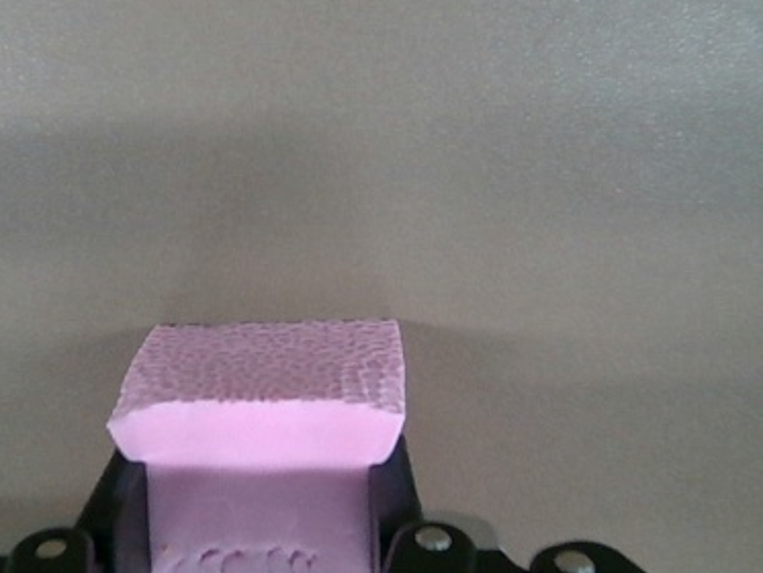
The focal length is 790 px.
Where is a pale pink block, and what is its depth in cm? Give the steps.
Pixel: (256, 395)
Edge pixels: (121, 394), (401, 394)
Apparent size = 401 − 121 = 280 px
Physical size ≈ 5.0 cm
Distance from the camera = focal length × physical size / apparent size = 790 × 5.0 / 280 = 14.1 cm
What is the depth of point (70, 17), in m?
0.193
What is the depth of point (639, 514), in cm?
19.8
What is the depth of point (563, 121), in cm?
19.0
